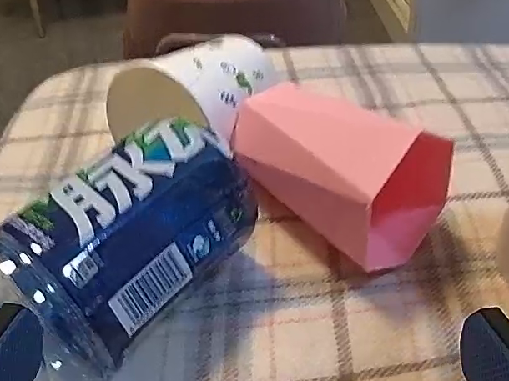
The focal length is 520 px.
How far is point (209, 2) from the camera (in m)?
0.678
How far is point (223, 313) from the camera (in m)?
0.212
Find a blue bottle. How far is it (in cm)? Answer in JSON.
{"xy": [123, 235], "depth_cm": 16.8}
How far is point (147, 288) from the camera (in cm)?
17.1
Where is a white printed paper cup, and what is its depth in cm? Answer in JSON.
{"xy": [201, 85], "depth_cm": 24.3}
